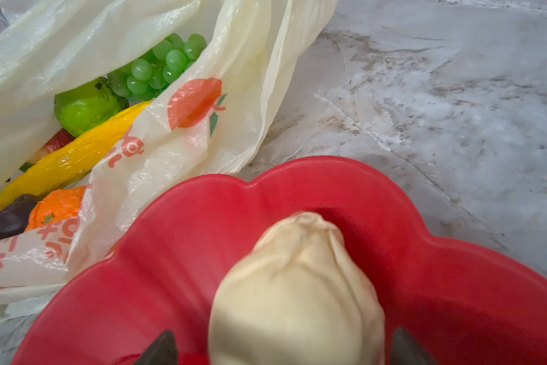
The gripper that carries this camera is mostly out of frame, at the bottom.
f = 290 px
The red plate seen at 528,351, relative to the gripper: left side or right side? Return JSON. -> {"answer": "right"}
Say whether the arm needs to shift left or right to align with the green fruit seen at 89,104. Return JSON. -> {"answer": "left"}
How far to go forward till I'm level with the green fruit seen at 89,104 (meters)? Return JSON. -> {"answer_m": 0.233}
